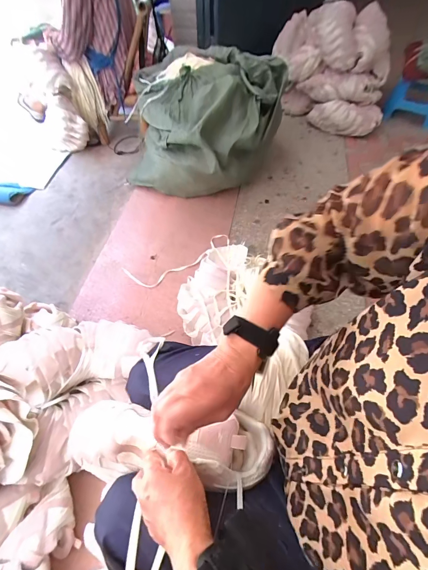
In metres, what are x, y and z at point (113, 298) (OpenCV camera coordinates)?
(-0.371, 0.050, 1.078)

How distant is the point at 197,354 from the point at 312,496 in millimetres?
243

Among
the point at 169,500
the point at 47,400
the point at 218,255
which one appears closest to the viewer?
the point at 169,500

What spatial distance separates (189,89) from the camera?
1157 millimetres

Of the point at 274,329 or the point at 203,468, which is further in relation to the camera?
the point at 203,468

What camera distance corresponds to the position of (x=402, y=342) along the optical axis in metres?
0.213

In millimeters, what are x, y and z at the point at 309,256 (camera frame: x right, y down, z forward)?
(102, -31, 312)

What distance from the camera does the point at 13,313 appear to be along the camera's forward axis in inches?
29.63

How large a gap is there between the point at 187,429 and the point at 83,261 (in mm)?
1101

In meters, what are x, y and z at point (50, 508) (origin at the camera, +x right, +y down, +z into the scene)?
(-0.354, 0.486, 0.634)

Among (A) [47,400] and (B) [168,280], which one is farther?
(B) [168,280]

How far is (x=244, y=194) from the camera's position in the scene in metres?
1.437

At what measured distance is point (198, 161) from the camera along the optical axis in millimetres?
1184

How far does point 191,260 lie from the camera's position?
119.2cm

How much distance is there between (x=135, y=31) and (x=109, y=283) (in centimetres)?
116.8

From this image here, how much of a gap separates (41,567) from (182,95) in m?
1.469

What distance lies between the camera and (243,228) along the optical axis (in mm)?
1287

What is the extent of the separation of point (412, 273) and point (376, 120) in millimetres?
2079

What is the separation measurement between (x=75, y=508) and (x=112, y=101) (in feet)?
5.659

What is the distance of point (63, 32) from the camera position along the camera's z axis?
130.6cm

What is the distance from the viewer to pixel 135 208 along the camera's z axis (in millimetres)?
1372

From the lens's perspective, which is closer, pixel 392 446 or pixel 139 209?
pixel 392 446

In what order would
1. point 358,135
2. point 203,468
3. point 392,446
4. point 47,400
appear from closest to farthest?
1. point 392,446
2. point 203,468
3. point 47,400
4. point 358,135
